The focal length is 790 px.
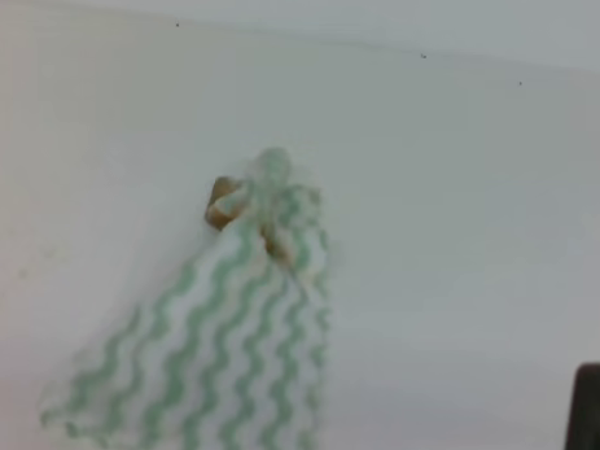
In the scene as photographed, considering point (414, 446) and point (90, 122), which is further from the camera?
point (90, 122)

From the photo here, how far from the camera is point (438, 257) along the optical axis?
408mm

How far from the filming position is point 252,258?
34.0 centimetres

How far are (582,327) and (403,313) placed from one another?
3.42 inches

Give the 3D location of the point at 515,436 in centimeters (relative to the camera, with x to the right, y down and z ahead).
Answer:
(8.7, 8.5, 32.1)

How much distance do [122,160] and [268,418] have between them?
192mm

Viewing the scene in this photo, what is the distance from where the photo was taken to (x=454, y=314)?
1.233 ft

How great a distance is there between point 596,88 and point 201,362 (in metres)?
0.406

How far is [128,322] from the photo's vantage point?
33.4 centimetres

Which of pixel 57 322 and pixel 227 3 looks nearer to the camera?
pixel 57 322

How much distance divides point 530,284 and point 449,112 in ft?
0.565

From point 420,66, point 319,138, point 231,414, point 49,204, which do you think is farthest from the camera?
point 420,66

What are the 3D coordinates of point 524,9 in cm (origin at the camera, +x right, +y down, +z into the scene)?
(16.4, -15.8, 57.8)

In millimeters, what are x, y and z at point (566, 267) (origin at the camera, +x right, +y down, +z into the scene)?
(140, 22, 415)

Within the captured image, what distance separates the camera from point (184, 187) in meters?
0.431

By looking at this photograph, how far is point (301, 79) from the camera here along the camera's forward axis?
0.544 meters

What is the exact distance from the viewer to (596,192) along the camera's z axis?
1.568ft

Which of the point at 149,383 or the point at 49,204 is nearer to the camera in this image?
the point at 149,383

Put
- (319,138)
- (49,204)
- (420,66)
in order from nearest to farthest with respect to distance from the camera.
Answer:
(49,204) → (319,138) → (420,66)

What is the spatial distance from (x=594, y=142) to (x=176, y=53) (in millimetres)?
290

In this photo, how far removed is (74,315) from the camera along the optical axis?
1.137 feet

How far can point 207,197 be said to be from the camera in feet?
1.399

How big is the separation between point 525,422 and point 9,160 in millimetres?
293
